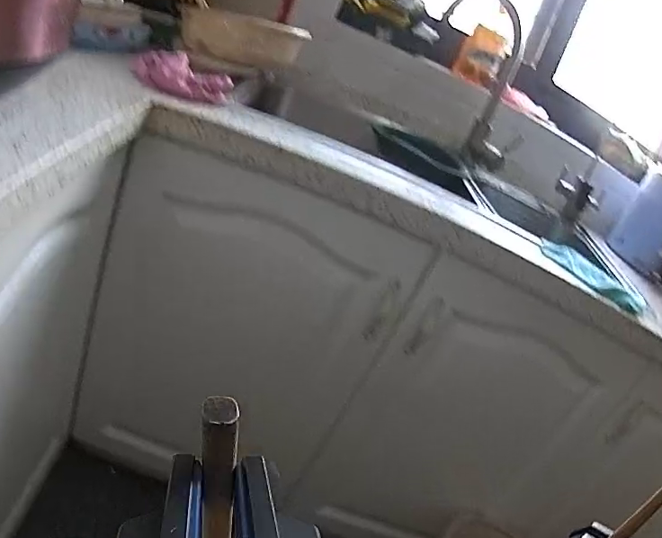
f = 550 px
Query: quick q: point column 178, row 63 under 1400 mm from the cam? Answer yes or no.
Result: yes
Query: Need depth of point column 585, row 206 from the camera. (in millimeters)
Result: 1181 mm
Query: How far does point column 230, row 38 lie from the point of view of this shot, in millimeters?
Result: 902 mm
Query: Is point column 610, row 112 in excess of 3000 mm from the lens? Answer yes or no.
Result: no
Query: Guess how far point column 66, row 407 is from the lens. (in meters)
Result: 0.905 m
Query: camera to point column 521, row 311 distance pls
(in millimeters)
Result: 820 mm
